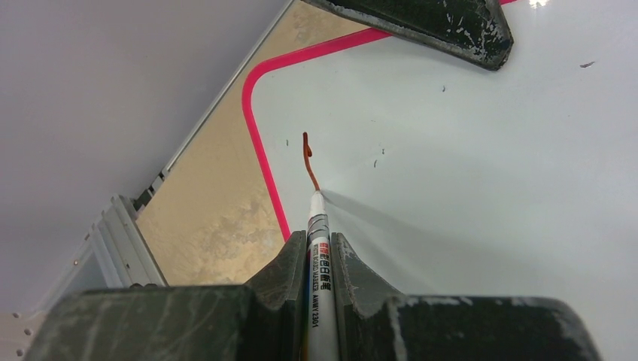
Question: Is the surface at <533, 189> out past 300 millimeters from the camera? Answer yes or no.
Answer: no

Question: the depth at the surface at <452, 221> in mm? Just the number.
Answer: 158

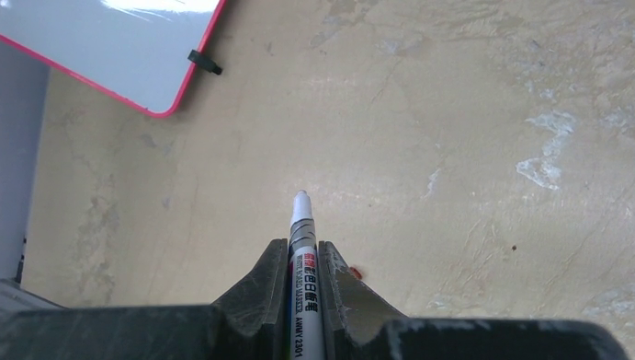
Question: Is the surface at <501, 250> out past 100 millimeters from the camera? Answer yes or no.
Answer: yes

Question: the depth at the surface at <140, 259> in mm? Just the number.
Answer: 522

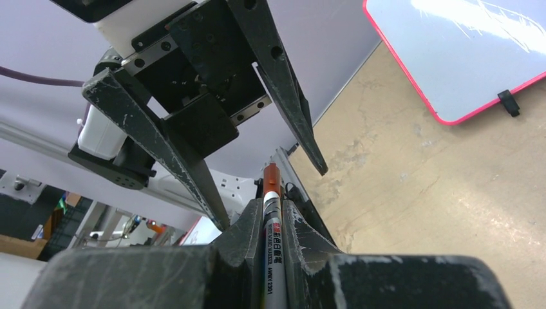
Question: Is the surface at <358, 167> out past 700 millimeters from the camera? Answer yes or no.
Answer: no

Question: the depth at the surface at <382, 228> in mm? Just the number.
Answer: 475

